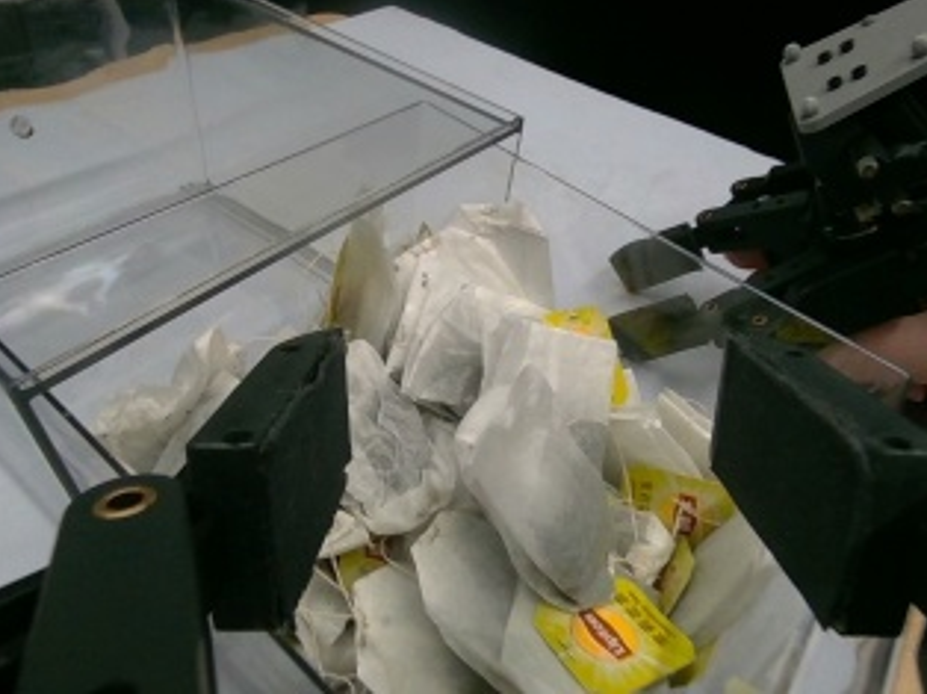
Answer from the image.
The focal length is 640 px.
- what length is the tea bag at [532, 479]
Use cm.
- 5.5 centimetres
